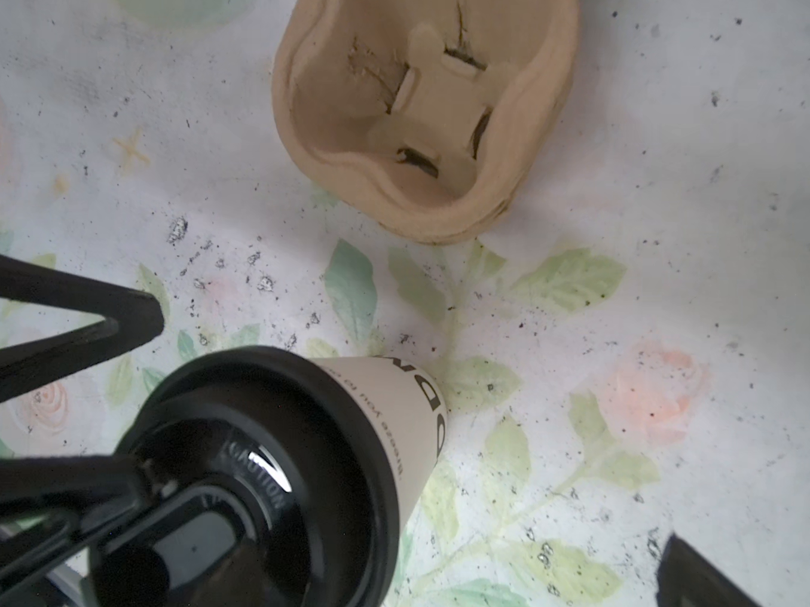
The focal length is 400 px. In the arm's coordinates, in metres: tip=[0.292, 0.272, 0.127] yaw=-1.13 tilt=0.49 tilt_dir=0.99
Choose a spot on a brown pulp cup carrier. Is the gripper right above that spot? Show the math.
Brown pulp cup carrier: at (424, 57)
Going straight down, the gripper lands at: (515, 424)
Error right in the image ≈ -0.039 m
Error up in the image ≈ 0.162 m
Image right, in the arm's axes = (cos(yaw), sin(yaw)) = (cos(-1.13), sin(-1.13)) = (0.427, -0.904)
Image up, in the arm's axes = (-sin(yaw), cos(yaw)) = (0.904, 0.427)
Move = error right × image right + error up × image up = -0.039 × (0.427, -0.904) + 0.162 × (0.904, 0.427) = (0.130, 0.104) m
Goal = tip + move = (0.292, 0.272) + (0.130, 0.104) = (0.422, 0.376) m
Length of the move = √(0.130² + 0.104²) = 0.166 m
Lined up (within 0.02 m)? 0.166 ≥ 0.02, so no
